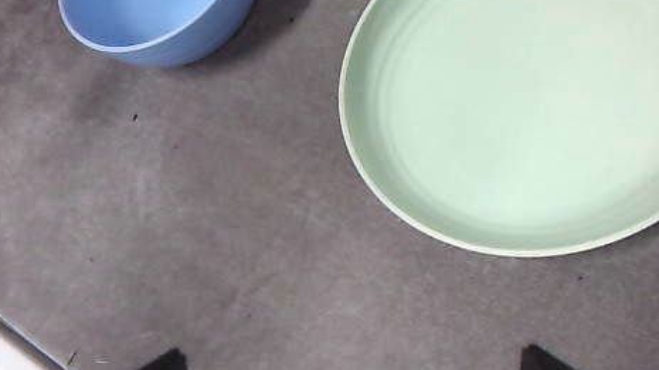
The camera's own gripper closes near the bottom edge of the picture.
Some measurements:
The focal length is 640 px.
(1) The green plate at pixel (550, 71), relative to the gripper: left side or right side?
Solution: Right.
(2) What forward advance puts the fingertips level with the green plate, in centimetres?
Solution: ~23.8 centimeters.
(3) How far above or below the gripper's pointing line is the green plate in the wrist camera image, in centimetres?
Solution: Up 2.0 centimeters.
